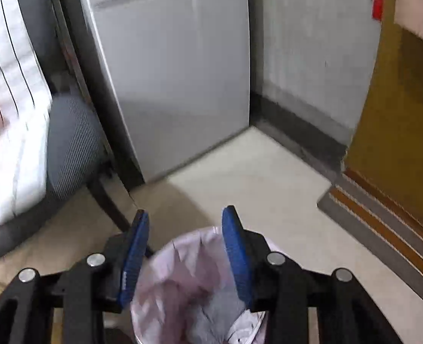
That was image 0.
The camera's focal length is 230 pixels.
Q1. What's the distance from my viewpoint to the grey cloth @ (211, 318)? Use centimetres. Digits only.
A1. 47

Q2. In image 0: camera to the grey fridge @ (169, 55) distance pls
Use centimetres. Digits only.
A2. 56

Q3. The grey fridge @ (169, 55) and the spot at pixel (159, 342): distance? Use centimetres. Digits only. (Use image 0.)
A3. 63

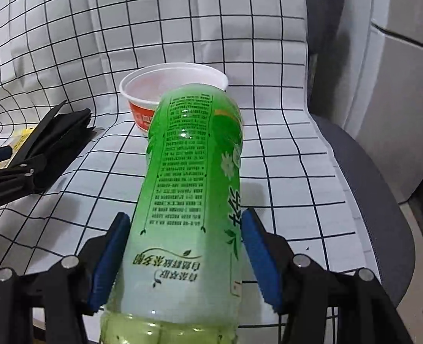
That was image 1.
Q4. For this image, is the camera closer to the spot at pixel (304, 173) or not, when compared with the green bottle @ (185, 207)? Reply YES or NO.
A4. NO.

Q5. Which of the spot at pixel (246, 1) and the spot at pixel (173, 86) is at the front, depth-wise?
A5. spot at pixel (246, 1)

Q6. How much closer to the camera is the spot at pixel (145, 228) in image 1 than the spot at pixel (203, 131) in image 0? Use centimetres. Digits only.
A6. 73

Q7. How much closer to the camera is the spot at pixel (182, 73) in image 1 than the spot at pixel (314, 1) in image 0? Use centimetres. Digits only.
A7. 18

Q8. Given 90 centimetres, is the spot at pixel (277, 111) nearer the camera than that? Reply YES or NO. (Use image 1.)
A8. YES.

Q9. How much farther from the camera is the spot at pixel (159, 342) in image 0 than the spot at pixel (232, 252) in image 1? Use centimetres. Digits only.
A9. 17

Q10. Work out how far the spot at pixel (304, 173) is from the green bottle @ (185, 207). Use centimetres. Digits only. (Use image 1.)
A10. 20

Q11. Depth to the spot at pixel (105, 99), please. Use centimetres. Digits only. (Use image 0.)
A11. 61

